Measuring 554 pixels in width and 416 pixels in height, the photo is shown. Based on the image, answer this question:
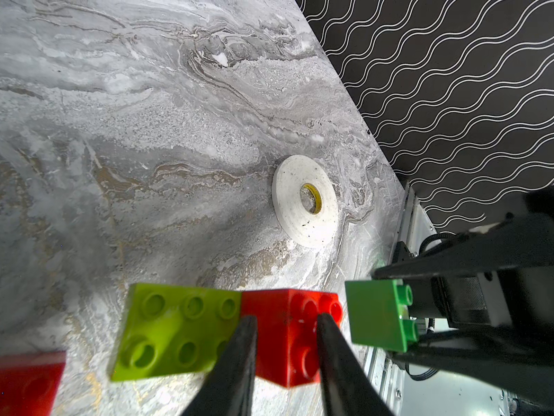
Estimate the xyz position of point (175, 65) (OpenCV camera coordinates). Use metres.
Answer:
(-0.107, -0.142, 0.247)

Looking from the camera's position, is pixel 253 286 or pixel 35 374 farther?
pixel 253 286

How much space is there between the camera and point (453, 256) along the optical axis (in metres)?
0.112

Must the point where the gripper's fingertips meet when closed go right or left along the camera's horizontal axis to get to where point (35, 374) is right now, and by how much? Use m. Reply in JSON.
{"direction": "left", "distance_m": 0.114}

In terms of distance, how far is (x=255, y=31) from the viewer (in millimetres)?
352

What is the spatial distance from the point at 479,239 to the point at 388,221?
378 millimetres

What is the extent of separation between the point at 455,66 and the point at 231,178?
482mm

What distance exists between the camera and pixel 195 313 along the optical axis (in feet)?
0.349

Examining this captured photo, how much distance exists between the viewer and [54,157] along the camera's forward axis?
168mm

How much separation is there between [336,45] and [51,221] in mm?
581

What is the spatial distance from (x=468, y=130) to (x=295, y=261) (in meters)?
0.472

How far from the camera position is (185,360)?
0.332 feet

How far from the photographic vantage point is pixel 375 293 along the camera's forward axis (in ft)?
0.412

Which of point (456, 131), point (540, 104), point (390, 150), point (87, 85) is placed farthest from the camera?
point (390, 150)

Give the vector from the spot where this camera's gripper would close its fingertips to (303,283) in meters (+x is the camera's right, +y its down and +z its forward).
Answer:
(0.028, 0.038, 0.184)

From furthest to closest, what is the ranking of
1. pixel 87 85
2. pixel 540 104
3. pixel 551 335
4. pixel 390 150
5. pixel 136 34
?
pixel 390 150, pixel 540 104, pixel 136 34, pixel 87 85, pixel 551 335

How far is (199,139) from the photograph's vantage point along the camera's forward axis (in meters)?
0.243

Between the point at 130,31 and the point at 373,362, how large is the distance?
46.5 centimetres

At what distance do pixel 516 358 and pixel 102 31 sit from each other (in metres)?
0.351

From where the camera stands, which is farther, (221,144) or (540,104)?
(540,104)

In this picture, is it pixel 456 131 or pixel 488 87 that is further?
pixel 456 131

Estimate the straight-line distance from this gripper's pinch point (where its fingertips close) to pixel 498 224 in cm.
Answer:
11.1

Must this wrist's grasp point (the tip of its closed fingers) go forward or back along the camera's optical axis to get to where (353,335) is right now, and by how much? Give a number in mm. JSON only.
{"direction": "forward", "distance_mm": 34}

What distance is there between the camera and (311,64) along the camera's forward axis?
434 mm

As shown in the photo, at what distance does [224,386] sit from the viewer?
0.207 feet

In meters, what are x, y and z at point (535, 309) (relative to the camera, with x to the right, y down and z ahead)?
(0.137, 0.050, 0.118)

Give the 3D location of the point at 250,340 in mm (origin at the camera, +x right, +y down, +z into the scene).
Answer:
(-9, 42, 82)
